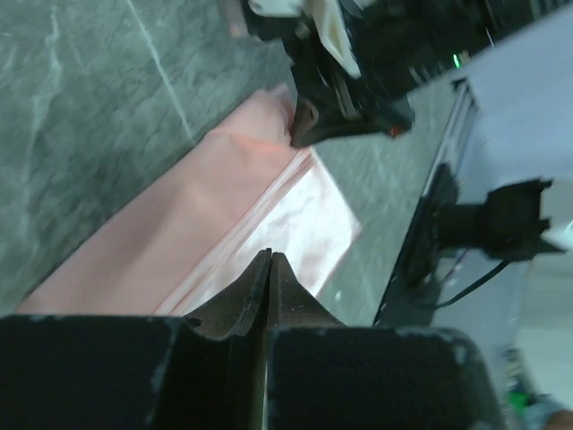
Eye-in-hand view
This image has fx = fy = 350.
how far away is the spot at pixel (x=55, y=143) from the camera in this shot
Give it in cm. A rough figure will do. Its depth is about 18 centimetres.
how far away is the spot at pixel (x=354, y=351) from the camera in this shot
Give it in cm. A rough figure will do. Its depth is about 3 centimetres.
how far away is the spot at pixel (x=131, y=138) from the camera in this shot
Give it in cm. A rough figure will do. Its depth is about 21 centimetres.
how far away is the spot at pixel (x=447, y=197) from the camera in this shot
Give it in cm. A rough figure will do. Its depth is about 52 centimetres.
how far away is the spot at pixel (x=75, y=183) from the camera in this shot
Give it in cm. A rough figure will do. Its depth is about 19 centimetres.
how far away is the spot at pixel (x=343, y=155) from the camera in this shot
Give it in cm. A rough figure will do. Its depth is about 36 centimetres.
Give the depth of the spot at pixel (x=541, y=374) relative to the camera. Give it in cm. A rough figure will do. The depth is 84 centimetres.
